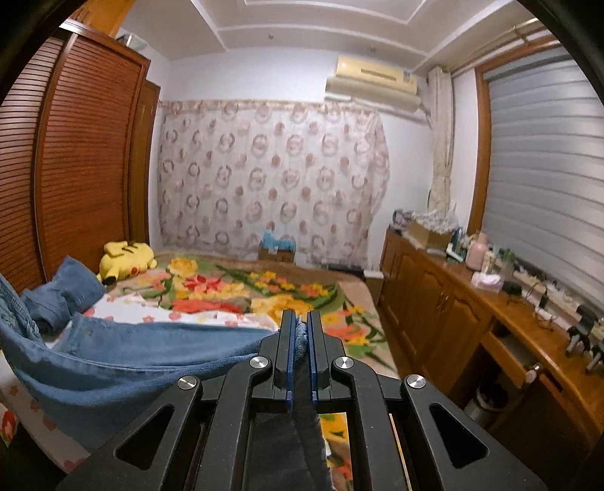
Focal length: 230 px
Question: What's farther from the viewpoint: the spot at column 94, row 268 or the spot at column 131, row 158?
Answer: the spot at column 131, row 158

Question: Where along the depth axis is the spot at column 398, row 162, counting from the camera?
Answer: 7 feet

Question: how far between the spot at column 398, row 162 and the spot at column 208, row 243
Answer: 7 feet

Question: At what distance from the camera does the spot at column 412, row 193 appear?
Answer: 7 feet

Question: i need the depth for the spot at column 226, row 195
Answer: 7 feet

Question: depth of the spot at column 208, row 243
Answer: 8 feet

